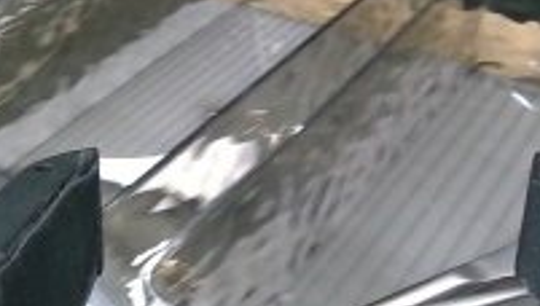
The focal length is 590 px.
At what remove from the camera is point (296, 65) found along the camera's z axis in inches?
9.85

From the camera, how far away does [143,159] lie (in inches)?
12.69

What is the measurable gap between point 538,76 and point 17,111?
313 mm

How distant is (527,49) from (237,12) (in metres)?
0.203

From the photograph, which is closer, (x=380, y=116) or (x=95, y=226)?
(x=95, y=226)

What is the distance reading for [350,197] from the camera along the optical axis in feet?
0.896

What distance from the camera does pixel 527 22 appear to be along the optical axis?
0.322 m

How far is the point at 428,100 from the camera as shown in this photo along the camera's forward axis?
12.30 inches

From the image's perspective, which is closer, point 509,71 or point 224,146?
point 224,146

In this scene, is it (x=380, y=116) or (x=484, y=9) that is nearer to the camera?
(x=380, y=116)

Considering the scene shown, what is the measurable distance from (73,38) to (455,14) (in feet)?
0.759

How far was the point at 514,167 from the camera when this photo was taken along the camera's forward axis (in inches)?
11.48

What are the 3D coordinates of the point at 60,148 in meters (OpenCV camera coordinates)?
(-0.123, -0.002, 0.338)

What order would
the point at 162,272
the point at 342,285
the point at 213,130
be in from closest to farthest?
the point at 162,272, the point at 213,130, the point at 342,285

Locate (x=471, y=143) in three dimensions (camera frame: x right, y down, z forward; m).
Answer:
(0.104, -0.005, 0.305)

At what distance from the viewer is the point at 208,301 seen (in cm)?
20.4

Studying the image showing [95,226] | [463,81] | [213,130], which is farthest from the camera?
[463,81]

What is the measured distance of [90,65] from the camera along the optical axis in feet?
1.263

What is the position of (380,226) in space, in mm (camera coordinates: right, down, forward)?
(50, 34, 271)

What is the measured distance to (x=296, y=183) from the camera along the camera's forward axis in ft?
0.734

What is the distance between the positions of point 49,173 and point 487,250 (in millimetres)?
219

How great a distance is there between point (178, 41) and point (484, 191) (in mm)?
231
